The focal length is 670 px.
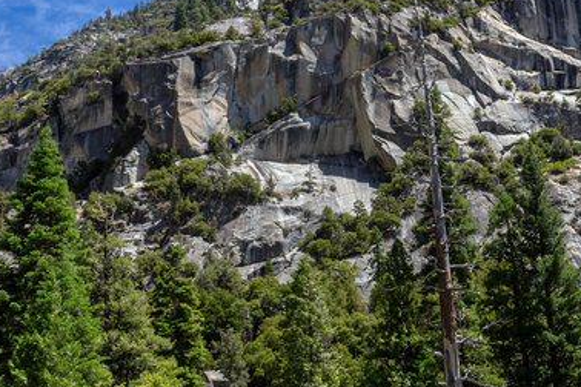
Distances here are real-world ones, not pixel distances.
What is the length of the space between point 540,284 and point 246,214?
56558 millimetres

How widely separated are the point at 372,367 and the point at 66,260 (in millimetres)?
10266

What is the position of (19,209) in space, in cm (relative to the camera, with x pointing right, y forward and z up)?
(-937, 2560, -52)

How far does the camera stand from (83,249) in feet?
83.0

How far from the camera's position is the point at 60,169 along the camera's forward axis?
26469mm

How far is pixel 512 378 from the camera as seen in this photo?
20997 millimetres

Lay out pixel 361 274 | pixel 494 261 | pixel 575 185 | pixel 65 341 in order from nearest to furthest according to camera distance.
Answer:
pixel 65 341 < pixel 494 261 < pixel 361 274 < pixel 575 185

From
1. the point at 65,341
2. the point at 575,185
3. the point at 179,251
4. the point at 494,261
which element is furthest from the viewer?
the point at 575,185

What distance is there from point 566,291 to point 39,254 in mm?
17524

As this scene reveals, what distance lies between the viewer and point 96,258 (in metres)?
24.9

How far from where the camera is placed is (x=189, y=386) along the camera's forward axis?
2752cm

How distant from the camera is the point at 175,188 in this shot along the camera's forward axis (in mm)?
79999

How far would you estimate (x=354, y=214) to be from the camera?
75.6 m

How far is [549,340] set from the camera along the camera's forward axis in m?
20.1

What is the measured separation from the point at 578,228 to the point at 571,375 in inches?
1802

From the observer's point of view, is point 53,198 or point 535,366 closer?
point 535,366

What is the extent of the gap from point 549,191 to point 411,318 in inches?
2075

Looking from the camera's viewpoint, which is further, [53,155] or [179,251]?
[179,251]

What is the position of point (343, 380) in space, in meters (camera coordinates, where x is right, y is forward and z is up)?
(1.80, 22.13, -6.07)

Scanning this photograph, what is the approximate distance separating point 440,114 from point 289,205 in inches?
2351

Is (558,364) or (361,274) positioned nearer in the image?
(558,364)

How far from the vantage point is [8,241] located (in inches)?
980

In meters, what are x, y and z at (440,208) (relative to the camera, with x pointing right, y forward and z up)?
(3.56, 15.55, -0.34)
